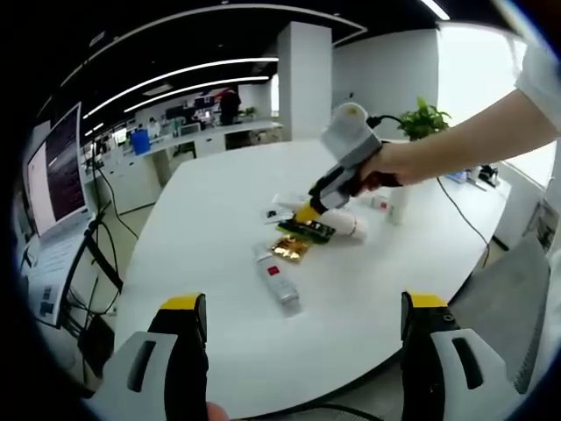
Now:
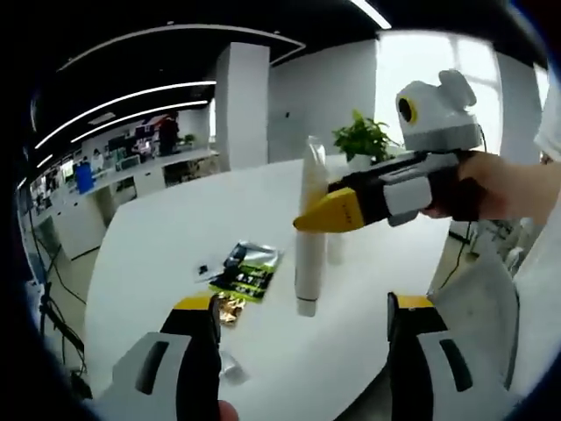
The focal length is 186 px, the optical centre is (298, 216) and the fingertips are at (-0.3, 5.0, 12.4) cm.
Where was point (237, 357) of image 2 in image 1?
[297, 287]
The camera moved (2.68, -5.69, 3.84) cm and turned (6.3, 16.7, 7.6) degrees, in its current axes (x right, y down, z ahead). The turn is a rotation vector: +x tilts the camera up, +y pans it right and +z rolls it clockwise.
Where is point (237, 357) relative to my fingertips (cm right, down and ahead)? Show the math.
Match in image 1: (297, 287)
Lens distortion: too large to triangulate
Depth: about 19.4 cm
Right of the camera: about -8.6 cm
Down from the camera: about 19.8 cm
Offset = (right, down, depth) - fingertips = (-8.6, 19.8, 19.4) - (-0.3, 5.0, 12.4) = (-8.3, 14.8, 7.0) cm
Between the fingers? no
